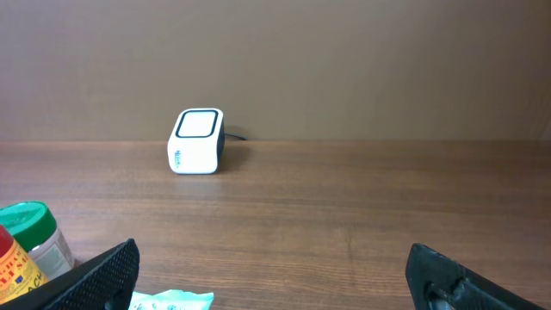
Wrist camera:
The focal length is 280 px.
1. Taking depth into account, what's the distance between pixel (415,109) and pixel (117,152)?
65.0 cm
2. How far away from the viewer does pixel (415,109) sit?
58.8 cm
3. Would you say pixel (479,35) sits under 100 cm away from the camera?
yes
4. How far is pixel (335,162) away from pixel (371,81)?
18.5 cm
